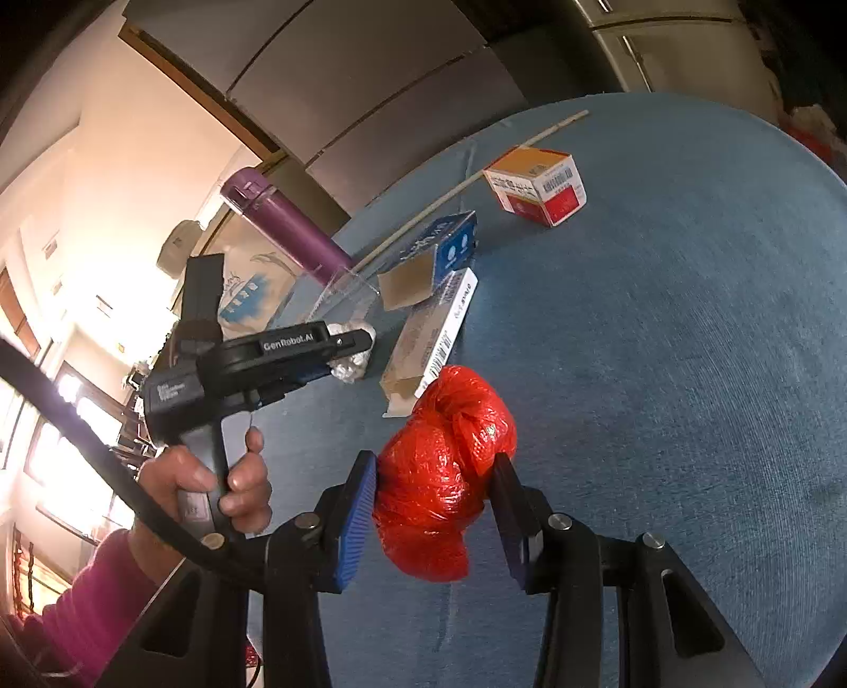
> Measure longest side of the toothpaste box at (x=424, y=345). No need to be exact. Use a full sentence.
The maximum extent of the toothpaste box at (x=424, y=345) is roughly 12 cm.
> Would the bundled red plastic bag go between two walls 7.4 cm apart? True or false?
True.
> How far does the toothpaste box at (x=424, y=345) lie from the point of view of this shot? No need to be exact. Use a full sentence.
The z-distance from the camera to the toothpaste box at (x=424, y=345) is 21 cm.
